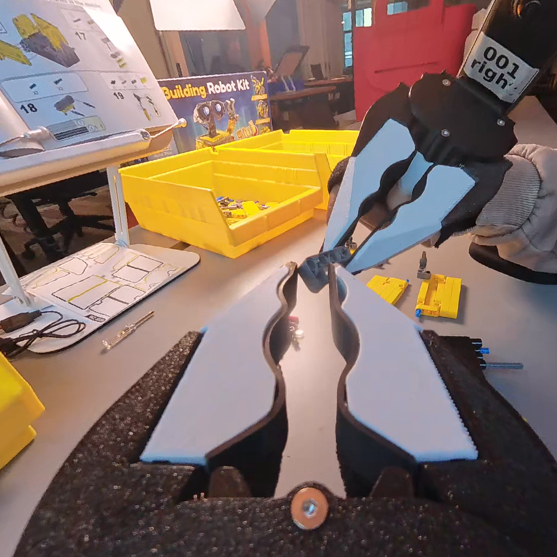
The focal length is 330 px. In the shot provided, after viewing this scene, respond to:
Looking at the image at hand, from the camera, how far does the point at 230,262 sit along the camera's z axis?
0.476m

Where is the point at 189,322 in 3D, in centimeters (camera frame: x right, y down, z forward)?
(-9.3, 5.0, 36.4)

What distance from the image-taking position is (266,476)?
198 mm

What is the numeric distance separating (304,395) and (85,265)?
14.54 inches

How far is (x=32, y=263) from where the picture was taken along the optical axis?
2.405 m

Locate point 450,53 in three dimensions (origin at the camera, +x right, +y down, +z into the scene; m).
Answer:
(0.474, -0.605, 0.883)

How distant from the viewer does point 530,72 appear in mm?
174

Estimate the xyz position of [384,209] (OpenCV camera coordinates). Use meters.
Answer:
(0.078, -0.048, 0.232)

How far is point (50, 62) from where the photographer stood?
0.369 m

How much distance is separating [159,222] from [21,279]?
0.646 feet

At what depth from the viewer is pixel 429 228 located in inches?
6.79

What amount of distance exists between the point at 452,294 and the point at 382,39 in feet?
3.121

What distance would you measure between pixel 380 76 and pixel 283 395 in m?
1.158

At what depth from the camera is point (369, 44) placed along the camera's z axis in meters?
0.985

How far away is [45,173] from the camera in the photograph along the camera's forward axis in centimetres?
34.8

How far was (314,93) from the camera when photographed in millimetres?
3490
